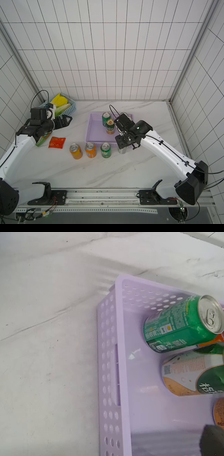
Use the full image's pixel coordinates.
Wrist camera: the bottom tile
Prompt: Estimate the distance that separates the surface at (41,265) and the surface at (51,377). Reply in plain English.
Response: Around 16.2 cm, point to point.

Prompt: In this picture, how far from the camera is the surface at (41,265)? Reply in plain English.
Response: I'd estimate 33.0 cm.

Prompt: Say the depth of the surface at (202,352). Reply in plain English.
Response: The camera is 34.9 cm from the surface at (202,352).

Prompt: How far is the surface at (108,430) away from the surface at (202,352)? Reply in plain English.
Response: Just about 16.7 cm.

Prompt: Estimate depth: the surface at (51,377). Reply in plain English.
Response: Its depth is about 30.8 cm.

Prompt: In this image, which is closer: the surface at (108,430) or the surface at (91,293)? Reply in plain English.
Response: The surface at (108,430) sits closer.

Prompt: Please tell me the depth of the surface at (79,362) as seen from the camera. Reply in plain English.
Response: Somewhere near 33.5 cm.

